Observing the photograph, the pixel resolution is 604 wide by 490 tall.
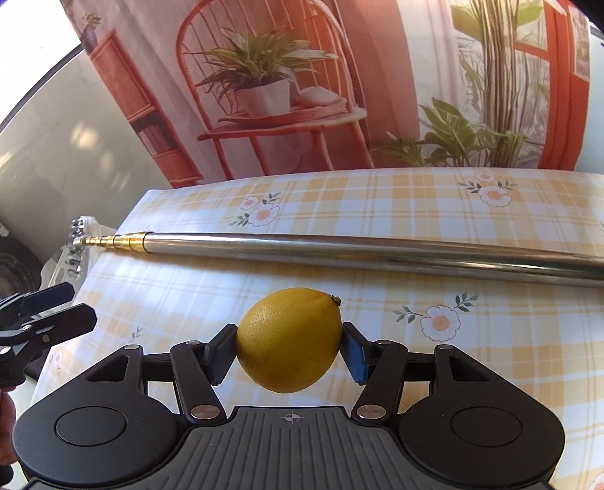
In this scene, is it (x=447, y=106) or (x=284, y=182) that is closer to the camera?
(x=284, y=182)

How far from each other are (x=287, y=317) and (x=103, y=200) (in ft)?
4.283

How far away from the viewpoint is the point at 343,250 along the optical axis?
225mm

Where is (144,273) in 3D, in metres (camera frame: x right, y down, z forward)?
(-0.194, 0.013, 0.343)

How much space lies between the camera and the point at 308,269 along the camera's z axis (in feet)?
0.847

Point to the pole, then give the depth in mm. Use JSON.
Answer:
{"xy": [339, 250], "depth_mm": 227}

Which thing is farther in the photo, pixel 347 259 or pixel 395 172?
pixel 395 172

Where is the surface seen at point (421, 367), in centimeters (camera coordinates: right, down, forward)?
(4.4, 3.5, 8.3)

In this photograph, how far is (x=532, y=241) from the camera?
0.189 m

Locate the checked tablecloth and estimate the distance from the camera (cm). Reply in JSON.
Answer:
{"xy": [503, 326], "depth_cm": 16.2}

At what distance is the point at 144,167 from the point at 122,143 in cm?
15.5

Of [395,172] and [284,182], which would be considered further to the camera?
[284,182]

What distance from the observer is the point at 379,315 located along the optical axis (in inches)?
8.21

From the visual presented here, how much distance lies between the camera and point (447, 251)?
189 mm

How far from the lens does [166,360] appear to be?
0.085 meters

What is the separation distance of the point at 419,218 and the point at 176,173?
854mm

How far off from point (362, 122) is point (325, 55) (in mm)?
167

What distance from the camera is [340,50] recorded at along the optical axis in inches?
16.36

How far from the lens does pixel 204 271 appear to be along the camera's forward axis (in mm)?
303

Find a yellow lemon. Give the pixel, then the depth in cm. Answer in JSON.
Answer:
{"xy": [288, 339], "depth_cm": 11.3}
